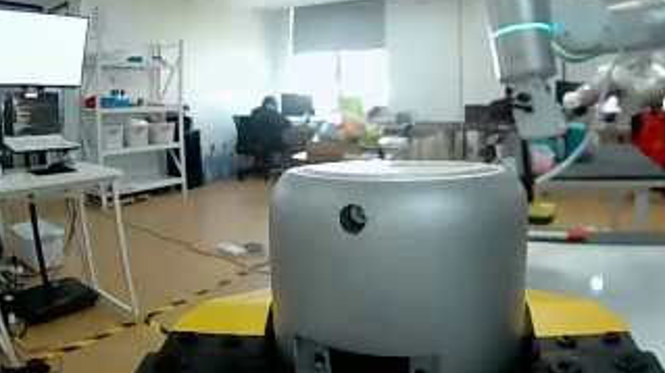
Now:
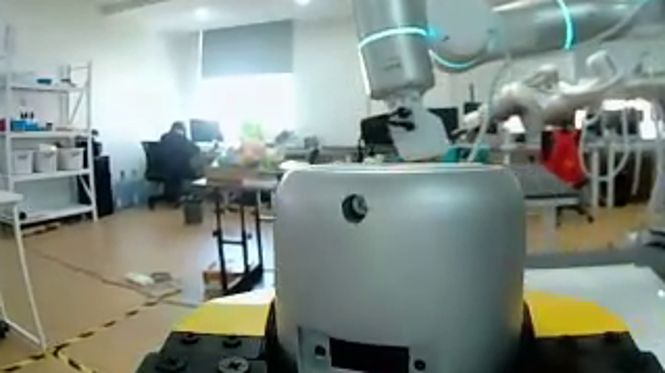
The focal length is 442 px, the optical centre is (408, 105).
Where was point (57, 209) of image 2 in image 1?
[146, 181]
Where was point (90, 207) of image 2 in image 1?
[180, 179]
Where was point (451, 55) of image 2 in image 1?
[571, 47]
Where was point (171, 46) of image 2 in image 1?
[263, 23]
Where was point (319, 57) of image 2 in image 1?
[413, 33]
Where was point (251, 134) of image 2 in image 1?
[351, 109]
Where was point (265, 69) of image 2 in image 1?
[358, 45]
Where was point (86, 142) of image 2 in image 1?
[177, 117]
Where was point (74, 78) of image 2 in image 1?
[164, 55]
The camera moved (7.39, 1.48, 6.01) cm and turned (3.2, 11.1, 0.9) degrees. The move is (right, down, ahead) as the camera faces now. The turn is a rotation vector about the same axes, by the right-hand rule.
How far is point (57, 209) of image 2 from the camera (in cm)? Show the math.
Match in image 1: (146, 181)
Lens distortion: too large to triangulate
Estimated depth ≈ 349.0 cm
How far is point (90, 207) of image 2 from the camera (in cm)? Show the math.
Match in image 1: (180, 179)
Lens distortion: too large to triangulate
Estimated depth ≈ 386.0 cm
